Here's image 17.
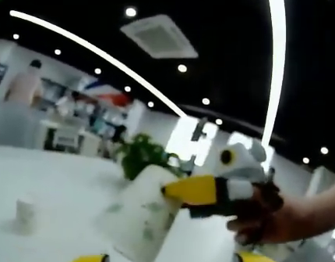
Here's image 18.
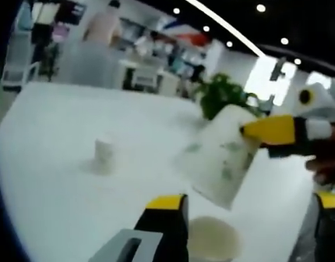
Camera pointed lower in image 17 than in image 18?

no

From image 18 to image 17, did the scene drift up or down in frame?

down

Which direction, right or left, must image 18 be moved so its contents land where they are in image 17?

left

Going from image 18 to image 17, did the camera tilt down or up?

up

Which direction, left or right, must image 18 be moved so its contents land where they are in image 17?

left

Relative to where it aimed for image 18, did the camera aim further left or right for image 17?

right

